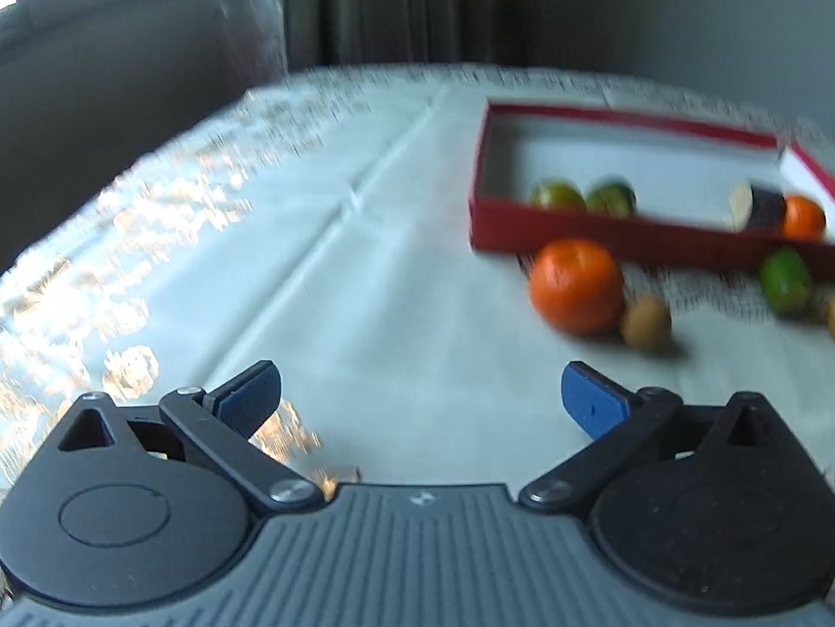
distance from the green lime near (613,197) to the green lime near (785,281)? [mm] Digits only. 116
